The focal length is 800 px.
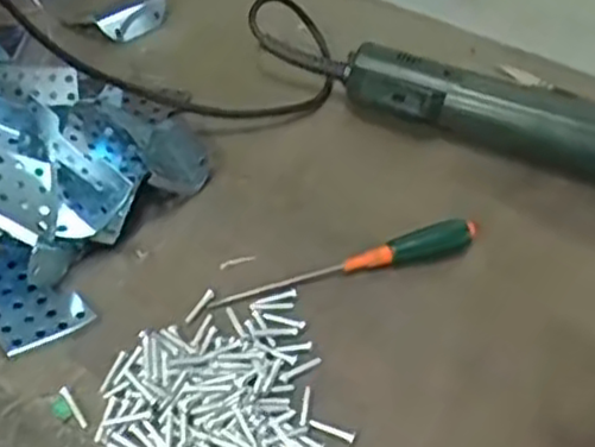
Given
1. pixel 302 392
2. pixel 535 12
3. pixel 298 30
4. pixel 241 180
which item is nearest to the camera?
pixel 302 392

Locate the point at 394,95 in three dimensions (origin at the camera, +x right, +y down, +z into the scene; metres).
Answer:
(0.061, -0.080, 0.500)

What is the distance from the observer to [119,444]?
34.9 centimetres

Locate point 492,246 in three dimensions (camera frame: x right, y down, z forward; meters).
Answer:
(0.108, 0.013, 0.440)

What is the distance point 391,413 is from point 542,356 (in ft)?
0.27

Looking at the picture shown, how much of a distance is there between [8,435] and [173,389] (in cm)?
7.3

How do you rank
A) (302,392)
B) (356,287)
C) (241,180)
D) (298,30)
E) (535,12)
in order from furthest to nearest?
(535,12)
(298,30)
(241,180)
(356,287)
(302,392)

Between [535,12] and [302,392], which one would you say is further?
[535,12]

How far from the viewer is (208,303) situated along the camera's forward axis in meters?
0.40

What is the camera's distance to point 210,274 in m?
0.42

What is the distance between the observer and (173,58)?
54.5 centimetres

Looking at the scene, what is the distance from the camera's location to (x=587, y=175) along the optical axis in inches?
19.34

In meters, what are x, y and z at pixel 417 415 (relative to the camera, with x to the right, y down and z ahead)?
(0.056, 0.089, 0.370)

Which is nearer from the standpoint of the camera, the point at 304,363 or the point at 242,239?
the point at 304,363

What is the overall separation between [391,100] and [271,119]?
0.253ft

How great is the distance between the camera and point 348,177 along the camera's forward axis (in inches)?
18.95

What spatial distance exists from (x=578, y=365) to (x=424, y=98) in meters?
0.19

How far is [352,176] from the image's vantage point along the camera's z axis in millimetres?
482

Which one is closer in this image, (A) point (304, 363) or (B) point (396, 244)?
(A) point (304, 363)

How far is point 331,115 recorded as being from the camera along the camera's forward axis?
520 millimetres

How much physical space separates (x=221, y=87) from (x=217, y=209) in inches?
4.71

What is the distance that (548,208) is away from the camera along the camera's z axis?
46.8 cm

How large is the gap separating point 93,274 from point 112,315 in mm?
31
